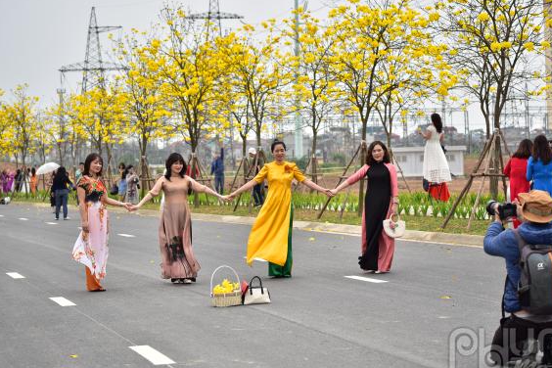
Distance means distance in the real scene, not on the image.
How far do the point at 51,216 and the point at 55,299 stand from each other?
949 inches

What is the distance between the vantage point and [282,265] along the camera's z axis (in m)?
14.3

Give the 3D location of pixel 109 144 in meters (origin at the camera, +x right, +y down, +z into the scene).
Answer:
(-9.51, -2.26, 57.10)

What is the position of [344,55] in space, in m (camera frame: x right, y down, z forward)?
(1.98, -3.74, 29.01)

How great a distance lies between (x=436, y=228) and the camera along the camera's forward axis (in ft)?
69.0

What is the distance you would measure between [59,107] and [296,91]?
30.4 meters

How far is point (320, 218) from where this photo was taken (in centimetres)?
2616

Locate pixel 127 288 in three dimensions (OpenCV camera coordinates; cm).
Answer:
(-200, 141, 1356)

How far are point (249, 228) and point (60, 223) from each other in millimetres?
8384

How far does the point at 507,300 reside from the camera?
298 inches

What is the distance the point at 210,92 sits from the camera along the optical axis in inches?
1444

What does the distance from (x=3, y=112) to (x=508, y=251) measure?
61.5 metres

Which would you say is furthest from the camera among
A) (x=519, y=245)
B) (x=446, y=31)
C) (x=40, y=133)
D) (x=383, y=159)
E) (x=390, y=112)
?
(x=40, y=133)

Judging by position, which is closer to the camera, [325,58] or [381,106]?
[325,58]

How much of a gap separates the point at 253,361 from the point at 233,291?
326cm

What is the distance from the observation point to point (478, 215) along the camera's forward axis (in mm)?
21440

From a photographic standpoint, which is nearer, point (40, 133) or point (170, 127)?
point (170, 127)

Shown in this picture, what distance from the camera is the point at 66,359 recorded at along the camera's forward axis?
862 cm

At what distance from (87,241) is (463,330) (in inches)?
232

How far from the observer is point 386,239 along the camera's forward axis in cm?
1442

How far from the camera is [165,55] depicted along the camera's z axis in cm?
3749

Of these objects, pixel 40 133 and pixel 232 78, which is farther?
pixel 40 133

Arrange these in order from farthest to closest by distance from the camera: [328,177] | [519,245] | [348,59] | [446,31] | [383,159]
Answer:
[328,177] > [348,59] > [446,31] > [383,159] > [519,245]
